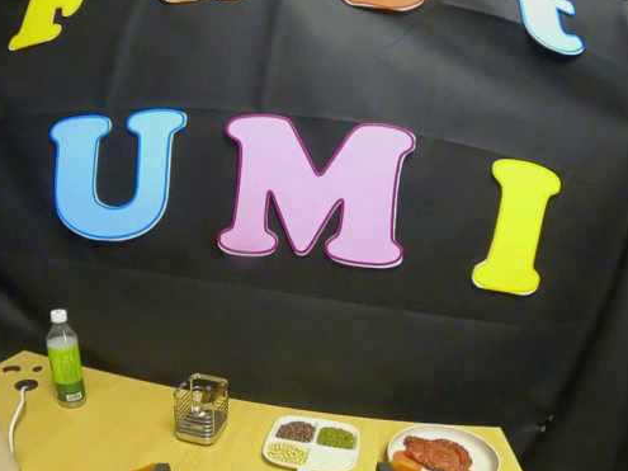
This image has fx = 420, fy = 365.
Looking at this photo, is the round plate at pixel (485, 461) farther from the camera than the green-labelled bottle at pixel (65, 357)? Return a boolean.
false
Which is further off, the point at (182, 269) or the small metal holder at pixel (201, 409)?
the point at (182, 269)
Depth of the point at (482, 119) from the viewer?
approximately 73.1 cm
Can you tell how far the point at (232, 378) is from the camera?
approximately 79.4 cm
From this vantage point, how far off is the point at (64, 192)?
approximately 78.8 cm
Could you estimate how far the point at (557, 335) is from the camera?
approximately 76.0 cm
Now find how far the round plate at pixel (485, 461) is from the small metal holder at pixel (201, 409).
approximately 47.4 cm
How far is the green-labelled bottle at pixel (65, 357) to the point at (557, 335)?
approximately 98.4 cm
